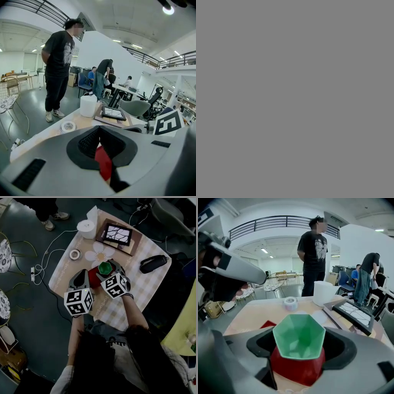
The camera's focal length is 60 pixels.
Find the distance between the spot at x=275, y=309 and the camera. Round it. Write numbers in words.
Twenty-five centimetres.
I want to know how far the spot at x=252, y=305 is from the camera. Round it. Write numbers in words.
Twenty-eight centimetres.
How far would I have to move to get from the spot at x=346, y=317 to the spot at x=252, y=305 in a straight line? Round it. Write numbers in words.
Forty-three centimetres.
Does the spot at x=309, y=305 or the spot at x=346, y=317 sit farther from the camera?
The spot at x=309, y=305.
